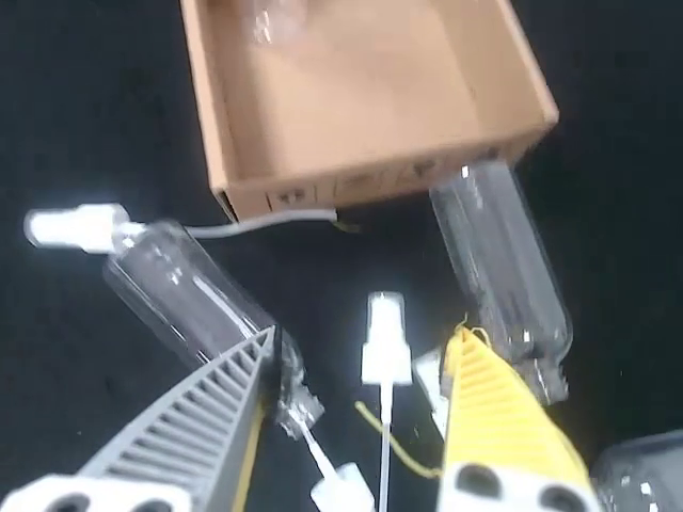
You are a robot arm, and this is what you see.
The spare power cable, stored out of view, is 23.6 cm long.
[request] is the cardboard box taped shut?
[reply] No, the box is open at the top.
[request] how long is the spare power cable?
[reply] 23.6 cm
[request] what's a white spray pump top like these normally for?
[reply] It draws liquid up from a bottle and sprays it out as a mist.
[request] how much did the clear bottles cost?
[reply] Can't tell from the photo.
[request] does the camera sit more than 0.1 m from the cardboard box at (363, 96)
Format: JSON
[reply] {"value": true}
